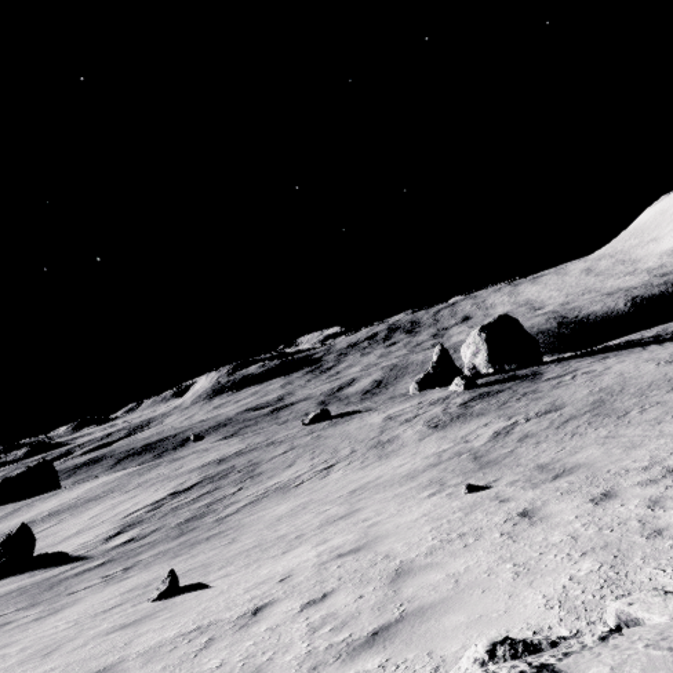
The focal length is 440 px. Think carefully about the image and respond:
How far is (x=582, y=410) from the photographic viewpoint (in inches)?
661

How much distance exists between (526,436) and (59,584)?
55.9 ft

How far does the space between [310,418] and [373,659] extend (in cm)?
4281

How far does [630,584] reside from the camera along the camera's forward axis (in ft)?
12.0

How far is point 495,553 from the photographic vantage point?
554 centimetres

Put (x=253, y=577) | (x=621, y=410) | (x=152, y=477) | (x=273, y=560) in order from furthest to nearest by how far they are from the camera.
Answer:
(x=152, y=477), (x=621, y=410), (x=273, y=560), (x=253, y=577)

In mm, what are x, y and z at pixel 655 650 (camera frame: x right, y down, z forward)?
(1411, 1404, 2146)

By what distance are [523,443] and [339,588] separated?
32.7 ft

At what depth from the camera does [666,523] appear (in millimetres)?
4759

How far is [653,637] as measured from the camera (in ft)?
7.42

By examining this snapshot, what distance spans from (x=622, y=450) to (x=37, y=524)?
45730 millimetres

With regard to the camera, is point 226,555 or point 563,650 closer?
point 563,650

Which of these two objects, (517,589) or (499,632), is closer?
(499,632)

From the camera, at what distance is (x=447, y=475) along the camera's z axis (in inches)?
529

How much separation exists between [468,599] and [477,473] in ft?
27.2

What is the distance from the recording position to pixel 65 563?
19822 mm

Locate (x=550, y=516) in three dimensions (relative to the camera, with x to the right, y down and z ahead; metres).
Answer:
(2.86, 2.45, 6.32)

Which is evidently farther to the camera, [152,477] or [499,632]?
[152,477]

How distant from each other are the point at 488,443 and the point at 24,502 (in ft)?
255

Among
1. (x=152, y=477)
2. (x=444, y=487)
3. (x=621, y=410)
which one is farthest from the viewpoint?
(x=152, y=477)

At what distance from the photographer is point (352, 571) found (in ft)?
22.4

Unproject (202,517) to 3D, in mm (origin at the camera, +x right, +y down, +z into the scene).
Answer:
(-6432, 8610, 20708)

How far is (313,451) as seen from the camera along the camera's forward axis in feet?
95.7
